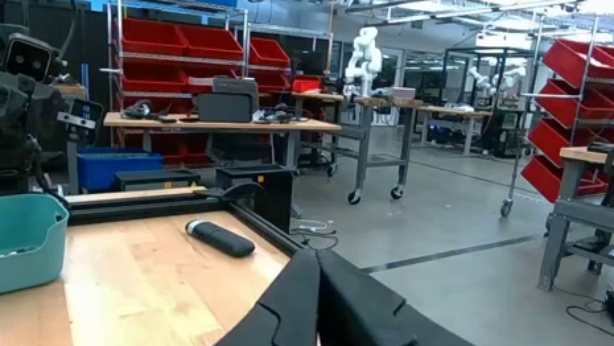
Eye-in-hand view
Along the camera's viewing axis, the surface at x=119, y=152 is 3.07 m out.
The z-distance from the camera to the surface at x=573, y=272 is 2.98 m.
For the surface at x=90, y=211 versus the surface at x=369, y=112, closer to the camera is the surface at x=90, y=211.
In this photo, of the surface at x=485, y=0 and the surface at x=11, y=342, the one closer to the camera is the surface at x=11, y=342.
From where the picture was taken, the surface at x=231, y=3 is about 3.56 m away.
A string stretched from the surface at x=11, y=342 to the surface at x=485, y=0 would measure 6.26 m.
